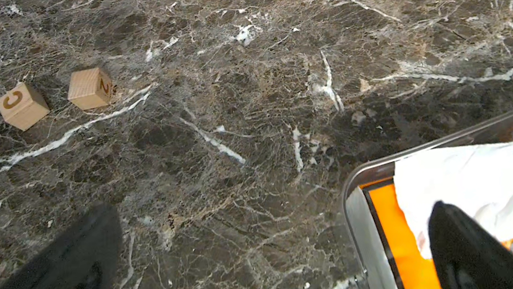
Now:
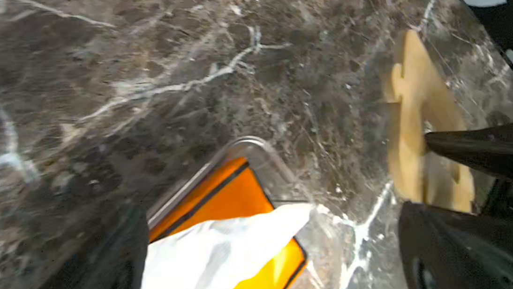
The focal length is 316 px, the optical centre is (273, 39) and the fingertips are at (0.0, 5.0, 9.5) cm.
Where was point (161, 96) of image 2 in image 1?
[436, 81]
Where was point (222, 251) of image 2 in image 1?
out of view
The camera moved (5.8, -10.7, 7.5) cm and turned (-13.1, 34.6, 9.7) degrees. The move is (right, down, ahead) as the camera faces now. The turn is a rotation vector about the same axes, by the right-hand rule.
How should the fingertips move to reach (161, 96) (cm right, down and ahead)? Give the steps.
Match in image 1: (436, 81)
Lens distortion: small
With the camera's turn undone = (436, 81) rotated by (13.1, -34.6, -9.7) degrees = (231, -4)
Disparity in y = -4 − 96 = -100 px
Pixels from centre = -4 − 39 = -43 px
Depth = (focal length × move down − pixels from centre × move ahead) ÷ disparity = (316 × (-10.7) − (-43) × 7.5) ÷ (-100) = (-3381.2 − (-322.5)) ÷ (-100) = -3058.7 ÷ (-100) = 30.6 cm
Right of the camera ≈ -10.9 cm
Down from the camera ≈ 5.1 cm
Offset = (right, down, depth) − fingertips = (-10.9, 5.1, 30.6) − (0.0, 5.0, 9.5) = (-10.9, 0.1, 21.1) cm
Between the fingers? no
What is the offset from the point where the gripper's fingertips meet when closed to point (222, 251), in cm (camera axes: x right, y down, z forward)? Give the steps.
Match in image 1: out of view, so can't triangulate
Depth by eye ≈ 17.3 cm
Right of the camera ≈ -2.8 cm
Down from the camera ≈ 10.8 cm
Offset = (right, down, depth) − fingertips = (-2.8, 10.8, 17.3) − (0.0, 5.0, 9.5) = (-2.8, 5.8, 7.8) cm
Between the fingers? no
